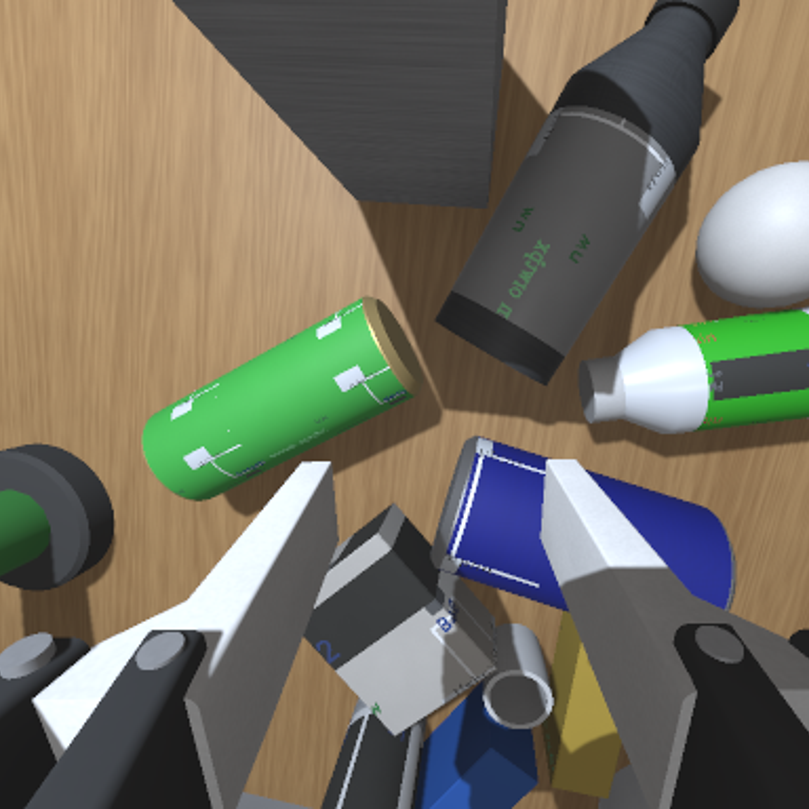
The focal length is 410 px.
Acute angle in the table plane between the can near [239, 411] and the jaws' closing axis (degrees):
27°
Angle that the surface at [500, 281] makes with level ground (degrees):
24°
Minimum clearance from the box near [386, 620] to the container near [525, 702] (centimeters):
0.4 centimeters
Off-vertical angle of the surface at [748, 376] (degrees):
86°
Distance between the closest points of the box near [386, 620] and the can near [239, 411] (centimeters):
5.1 centimeters
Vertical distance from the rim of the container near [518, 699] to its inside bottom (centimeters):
3.4 centimeters
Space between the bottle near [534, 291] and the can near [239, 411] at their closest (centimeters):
2.0 centimeters
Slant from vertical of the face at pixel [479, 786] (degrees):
90°
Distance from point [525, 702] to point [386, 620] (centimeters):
9.4 centimeters
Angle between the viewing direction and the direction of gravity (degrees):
14°
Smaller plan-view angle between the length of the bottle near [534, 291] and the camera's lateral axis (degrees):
61°
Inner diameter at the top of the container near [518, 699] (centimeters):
3.0 centimeters
